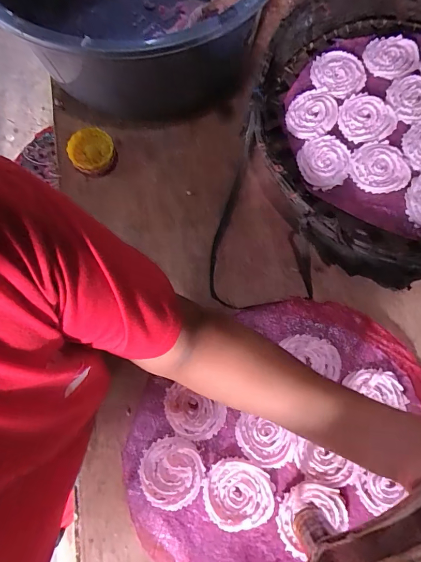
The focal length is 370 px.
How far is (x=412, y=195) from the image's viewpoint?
0.475 meters

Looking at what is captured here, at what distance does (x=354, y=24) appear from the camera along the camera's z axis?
1.879 feet

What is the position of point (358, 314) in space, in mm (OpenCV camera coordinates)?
(190, 44, 471)

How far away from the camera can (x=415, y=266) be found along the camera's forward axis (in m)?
0.417

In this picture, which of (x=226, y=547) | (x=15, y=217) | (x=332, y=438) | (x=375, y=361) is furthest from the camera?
(x=375, y=361)

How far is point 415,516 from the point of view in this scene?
0.273 m

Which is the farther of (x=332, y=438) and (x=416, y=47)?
(x=416, y=47)

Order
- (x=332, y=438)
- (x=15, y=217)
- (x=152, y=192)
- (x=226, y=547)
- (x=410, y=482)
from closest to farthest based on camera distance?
1. (x=15, y=217)
2. (x=410, y=482)
3. (x=332, y=438)
4. (x=226, y=547)
5. (x=152, y=192)

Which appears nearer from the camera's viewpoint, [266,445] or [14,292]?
[14,292]

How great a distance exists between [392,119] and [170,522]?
0.588m

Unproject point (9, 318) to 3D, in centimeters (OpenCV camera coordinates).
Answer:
(-11.5, 2.1, 21.0)

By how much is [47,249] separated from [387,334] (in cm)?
41.8

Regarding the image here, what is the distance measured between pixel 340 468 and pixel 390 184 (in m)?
0.358

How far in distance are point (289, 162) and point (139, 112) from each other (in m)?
0.249

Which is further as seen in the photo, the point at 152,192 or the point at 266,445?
the point at 152,192

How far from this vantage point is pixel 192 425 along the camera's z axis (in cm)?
43.3

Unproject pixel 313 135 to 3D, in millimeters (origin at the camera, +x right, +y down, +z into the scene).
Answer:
(142, -200, 507)

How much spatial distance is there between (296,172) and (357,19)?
1.012 feet

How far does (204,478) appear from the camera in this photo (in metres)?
0.423

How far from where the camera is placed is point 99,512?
0.421 m

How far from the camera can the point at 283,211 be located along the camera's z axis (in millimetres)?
513

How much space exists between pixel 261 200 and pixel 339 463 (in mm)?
350

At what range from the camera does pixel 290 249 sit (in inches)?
19.83
